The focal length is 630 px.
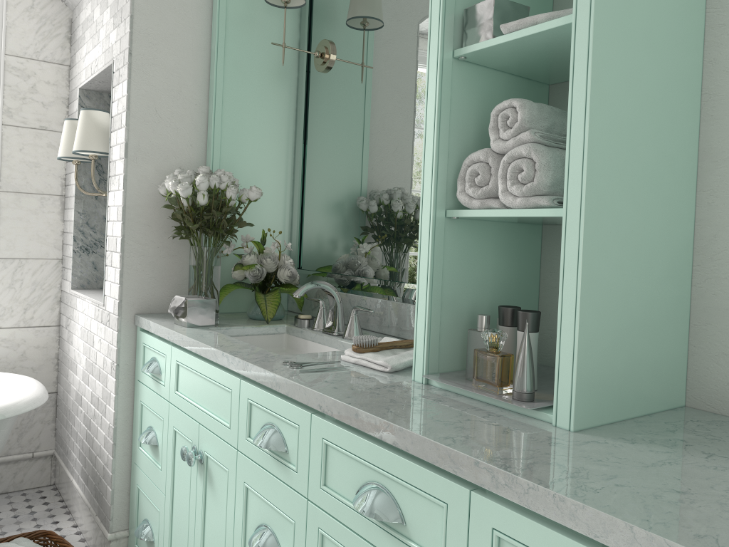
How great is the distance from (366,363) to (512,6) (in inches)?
40.4

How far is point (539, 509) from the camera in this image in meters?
0.97

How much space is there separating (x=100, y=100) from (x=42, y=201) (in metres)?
0.67

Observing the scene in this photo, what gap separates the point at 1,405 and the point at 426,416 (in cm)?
209

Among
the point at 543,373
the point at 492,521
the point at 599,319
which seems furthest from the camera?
the point at 543,373

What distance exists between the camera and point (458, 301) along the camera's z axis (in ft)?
5.53

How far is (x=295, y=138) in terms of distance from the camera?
10.0 ft

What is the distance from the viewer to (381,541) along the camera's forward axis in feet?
4.26

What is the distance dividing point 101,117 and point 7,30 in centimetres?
107

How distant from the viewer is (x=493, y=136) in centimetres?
154

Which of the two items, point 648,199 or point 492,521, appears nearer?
point 492,521

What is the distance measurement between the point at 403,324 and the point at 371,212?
49 centimetres

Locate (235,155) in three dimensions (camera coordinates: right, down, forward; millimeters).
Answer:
(-590, -419, 2895)

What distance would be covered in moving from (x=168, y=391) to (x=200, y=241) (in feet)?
1.99

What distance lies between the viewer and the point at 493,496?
42.4 inches

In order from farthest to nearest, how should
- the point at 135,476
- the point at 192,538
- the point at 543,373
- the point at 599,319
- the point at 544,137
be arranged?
the point at 135,476 > the point at 192,538 > the point at 543,373 > the point at 544,137 > the point at 599,319

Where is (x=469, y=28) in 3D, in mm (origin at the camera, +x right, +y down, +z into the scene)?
(269, -560, 1614)

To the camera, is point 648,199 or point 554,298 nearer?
point 648,199

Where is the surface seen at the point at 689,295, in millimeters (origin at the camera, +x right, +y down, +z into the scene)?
(780, 118, 1514)

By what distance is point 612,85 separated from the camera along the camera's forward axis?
51.1 inches

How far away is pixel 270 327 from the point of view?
2.58m

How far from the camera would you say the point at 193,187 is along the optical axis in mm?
2642

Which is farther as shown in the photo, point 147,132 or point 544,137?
point 147,132
